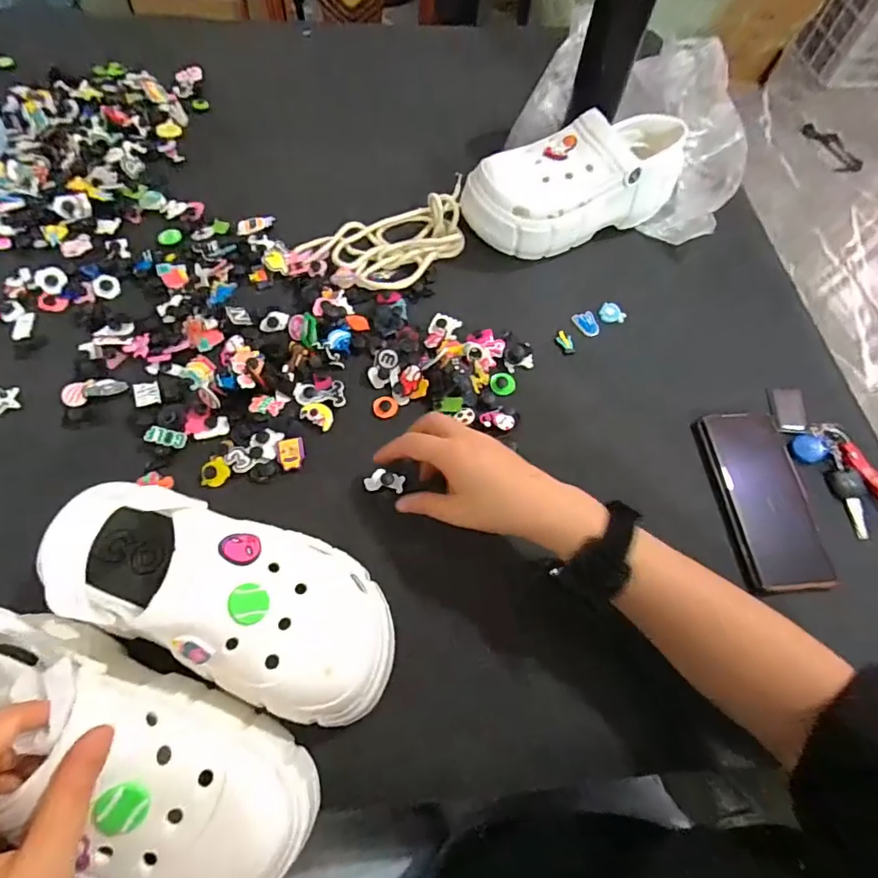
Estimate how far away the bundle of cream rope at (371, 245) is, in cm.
53.9
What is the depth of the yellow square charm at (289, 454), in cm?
43.0
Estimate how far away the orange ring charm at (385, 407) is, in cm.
45.9
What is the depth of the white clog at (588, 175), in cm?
52.8
